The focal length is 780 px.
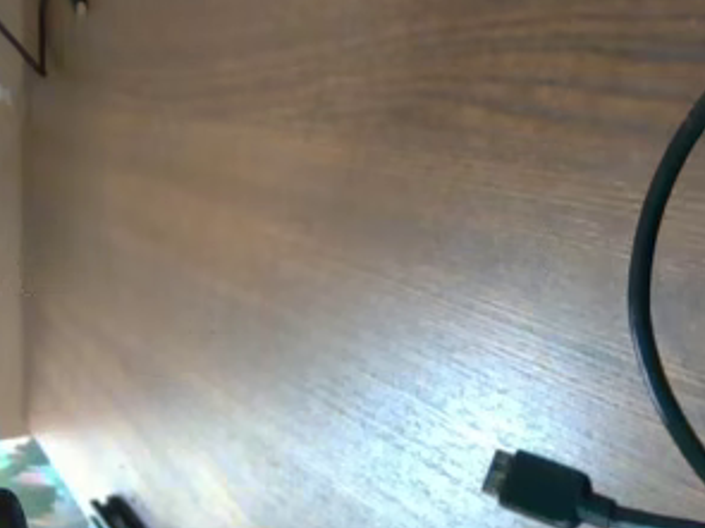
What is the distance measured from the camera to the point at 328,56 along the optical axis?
0.360 metres

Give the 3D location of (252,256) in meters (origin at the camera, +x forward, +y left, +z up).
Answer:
(0.435, 0.054, 0.004)

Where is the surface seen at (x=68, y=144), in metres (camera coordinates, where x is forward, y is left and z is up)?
(0.757, 0.268, 0.113)

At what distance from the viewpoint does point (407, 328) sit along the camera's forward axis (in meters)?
0.318

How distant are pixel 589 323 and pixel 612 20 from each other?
9.3 cm

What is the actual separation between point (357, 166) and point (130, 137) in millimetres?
312

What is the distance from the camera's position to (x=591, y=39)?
23.4 centimetres

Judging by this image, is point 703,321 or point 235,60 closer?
point 703,321

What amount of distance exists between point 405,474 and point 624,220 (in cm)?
15.2

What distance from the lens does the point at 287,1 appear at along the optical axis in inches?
15.38

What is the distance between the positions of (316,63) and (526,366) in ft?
0.610

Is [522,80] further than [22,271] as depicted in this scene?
No

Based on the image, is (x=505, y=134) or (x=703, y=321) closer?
(x=703, y=321)

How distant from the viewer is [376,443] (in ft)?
1.114

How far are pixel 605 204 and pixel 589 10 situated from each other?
2.37 inches

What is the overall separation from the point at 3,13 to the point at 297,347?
679mm

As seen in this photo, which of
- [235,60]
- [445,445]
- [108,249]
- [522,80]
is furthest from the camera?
[108,249]

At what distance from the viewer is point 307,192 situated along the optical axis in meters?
0.382

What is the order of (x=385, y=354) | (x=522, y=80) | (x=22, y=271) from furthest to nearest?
(x=22, y=271) > (x=385, y=354) > (x=522, y=80)

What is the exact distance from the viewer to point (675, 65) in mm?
209

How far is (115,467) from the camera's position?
663mm

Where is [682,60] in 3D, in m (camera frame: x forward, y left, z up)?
(0.208, -0.091, 0.056)

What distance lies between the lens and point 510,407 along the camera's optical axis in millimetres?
269
